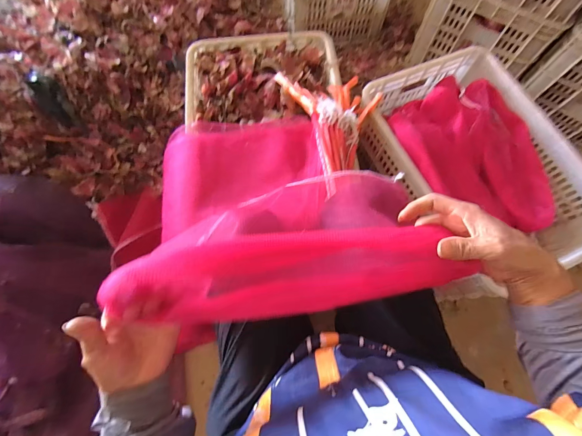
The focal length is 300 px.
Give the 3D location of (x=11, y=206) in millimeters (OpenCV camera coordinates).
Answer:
(-592, -25, 628)

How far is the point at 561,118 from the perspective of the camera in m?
0.916

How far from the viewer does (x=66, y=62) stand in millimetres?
743

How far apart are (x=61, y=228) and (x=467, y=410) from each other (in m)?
0.844

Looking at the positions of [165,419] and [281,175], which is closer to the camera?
[165,419]

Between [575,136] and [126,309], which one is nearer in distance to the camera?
[126,309]

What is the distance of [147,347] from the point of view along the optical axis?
32.3 centimetres

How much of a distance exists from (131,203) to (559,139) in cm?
102.0

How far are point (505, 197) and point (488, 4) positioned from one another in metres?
0.572

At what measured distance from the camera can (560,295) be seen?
0.303 m

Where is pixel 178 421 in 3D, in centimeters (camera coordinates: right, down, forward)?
(-13.1, 23.6, 34.4)

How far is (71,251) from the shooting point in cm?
72.5

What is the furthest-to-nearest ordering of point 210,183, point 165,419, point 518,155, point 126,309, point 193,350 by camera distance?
point 193,350 > point 518,155 > point 210,183 > point 165,419 > point 126,309

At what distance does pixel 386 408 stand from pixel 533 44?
1050mm

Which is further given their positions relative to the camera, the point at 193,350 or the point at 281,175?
the point at 193,350

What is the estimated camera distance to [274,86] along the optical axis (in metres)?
0.709

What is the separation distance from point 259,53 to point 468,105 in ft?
1.728

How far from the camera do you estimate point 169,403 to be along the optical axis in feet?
1.111

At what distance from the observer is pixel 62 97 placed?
2.377 feet

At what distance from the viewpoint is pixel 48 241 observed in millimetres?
695

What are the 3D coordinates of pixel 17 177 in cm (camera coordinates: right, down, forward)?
(-59.9, -9.0, 65.0)

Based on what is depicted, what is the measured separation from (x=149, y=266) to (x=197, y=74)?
59.7 cm

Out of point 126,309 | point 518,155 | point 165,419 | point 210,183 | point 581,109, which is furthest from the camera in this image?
point 581,109
